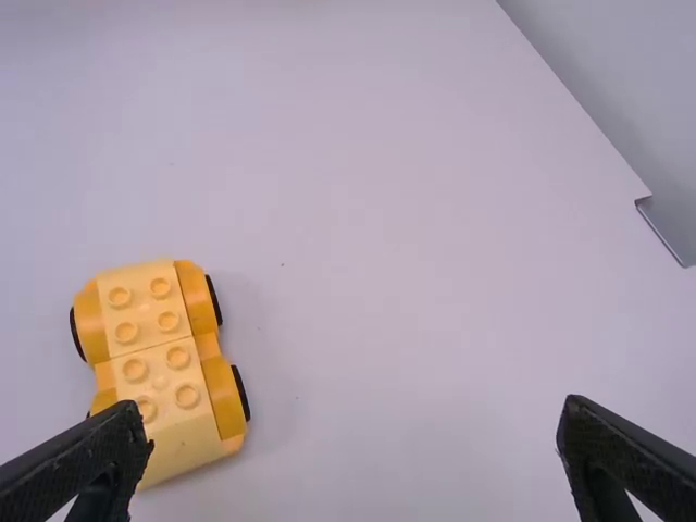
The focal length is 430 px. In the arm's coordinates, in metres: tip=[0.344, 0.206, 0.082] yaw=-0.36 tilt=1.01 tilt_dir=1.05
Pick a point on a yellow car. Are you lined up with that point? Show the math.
Yellow car: pixel (146, 320)
Where the gripper would land if lowered vertically: (290, 472)
Offset right in the picture ≈ -0.067 m
Offset up in the picture ≈ 0.052 m
Picture right, in the arm's axes = (cos(yaw), sin(yaw)) = (cos(-0.36), sin(-0.36)) = (0.936, -0.352)
Picture up, in the arm's axes = (-sin(yaw), cos(yaw)) = (0.352, 0.936)
Move = offset right · picture right + offset up · picture up = -0.067 · (0.936, -0.352) + 0.052 · (0.352, 0.936) = (-0.044, 0.072) m
Target = tip + move = (0.344, 0.206) + (-0.044, 0.072) = (0.300, 0.278) m
Length of the move = √((-0.044)² + 0.072²) = 0.084 m
Lined up (within 0.02 m)? 0.084 ≥ 0.02, so no
